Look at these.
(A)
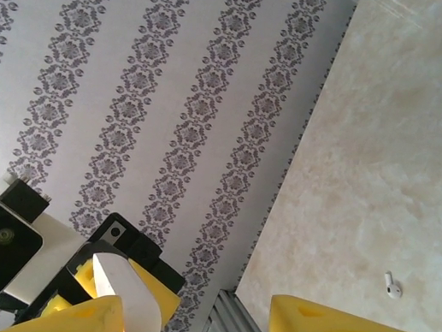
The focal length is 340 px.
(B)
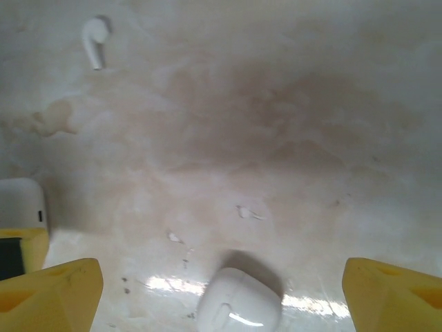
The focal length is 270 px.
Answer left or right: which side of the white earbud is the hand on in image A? left
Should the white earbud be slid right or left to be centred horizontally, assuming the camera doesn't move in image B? right
